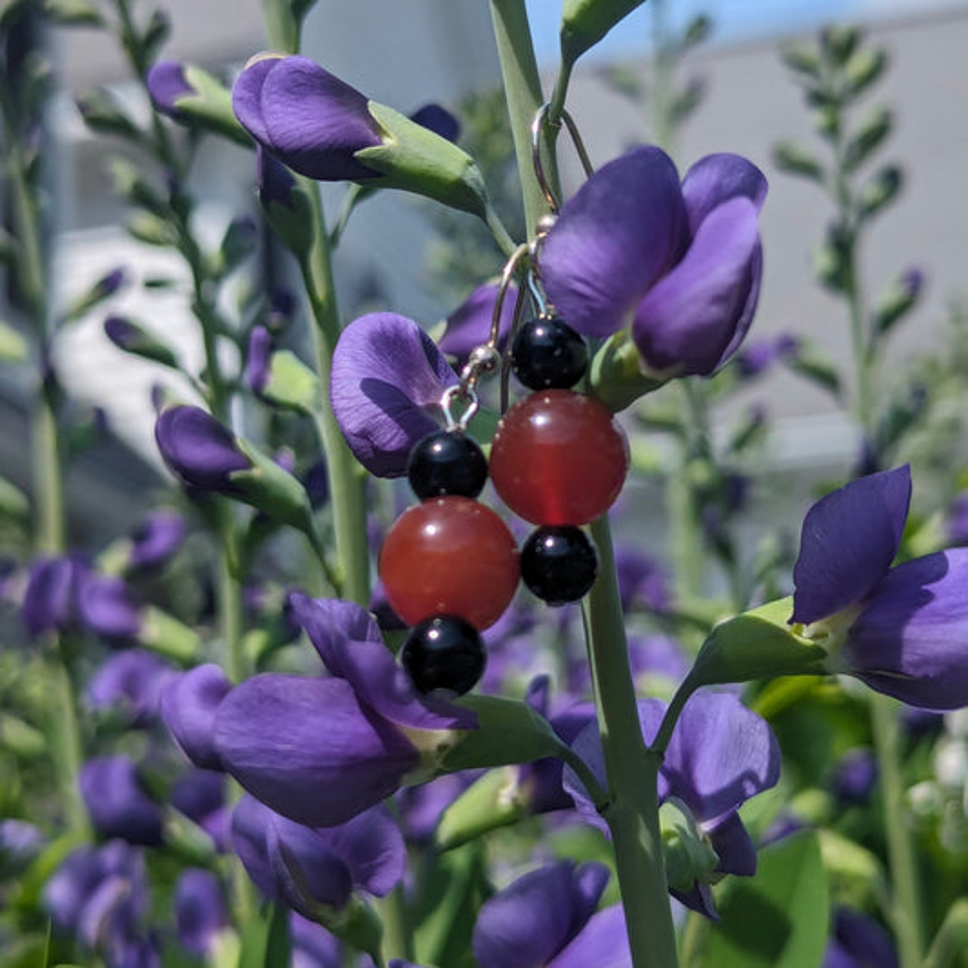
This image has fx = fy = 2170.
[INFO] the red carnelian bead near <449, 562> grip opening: 1.1 cm
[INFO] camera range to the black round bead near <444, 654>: 16.7 cm
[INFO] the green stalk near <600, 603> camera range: 18.2 cm
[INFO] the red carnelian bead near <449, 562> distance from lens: 16.9 cm
